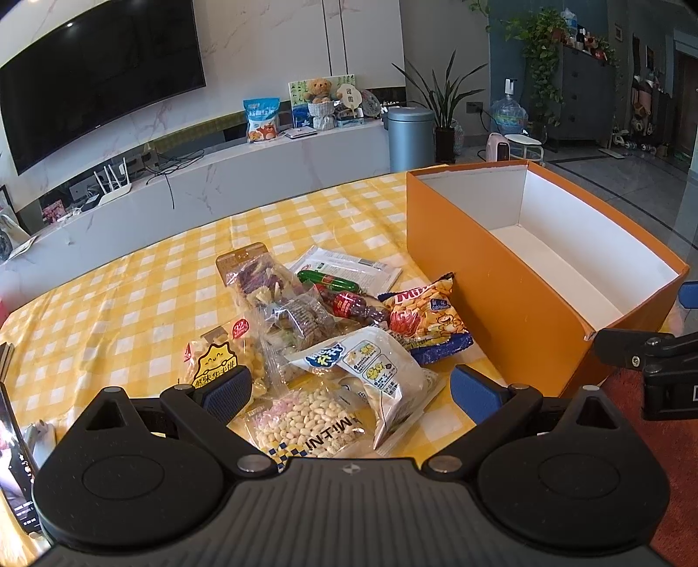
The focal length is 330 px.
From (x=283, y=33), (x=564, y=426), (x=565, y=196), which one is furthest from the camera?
(x=283, y=33)

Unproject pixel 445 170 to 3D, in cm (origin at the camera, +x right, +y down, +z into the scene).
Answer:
(12.3, -15.7, 38.5)

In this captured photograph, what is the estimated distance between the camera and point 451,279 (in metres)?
0.32

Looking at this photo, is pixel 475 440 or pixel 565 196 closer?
pixel 475 440

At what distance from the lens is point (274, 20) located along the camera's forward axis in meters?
1.25

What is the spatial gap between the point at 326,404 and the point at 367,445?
48 millimetres

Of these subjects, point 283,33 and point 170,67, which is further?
point 283,33

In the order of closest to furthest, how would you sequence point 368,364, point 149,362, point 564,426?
point 564,426
point 368,364
point 149,362

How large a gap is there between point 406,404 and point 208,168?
1.55m

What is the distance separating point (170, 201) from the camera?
1394mm

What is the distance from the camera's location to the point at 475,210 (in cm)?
43.8

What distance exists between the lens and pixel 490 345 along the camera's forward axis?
0.29 metres

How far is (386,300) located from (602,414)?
0.915 ft

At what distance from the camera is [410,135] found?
1495 millimetres

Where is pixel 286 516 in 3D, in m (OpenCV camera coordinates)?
(-0.011, 0.038, 0.045)

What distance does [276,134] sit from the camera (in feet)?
5.22

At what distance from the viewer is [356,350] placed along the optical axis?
22.6 centimetres

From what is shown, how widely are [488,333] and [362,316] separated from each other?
0.13m

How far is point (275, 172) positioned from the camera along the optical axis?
5.091ft

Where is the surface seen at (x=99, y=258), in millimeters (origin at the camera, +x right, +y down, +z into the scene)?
(-1355, -182, 1356)

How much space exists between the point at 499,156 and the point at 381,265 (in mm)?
1623

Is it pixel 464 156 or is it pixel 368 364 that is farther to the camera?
pixel 464 156

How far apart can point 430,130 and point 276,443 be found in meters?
1.65
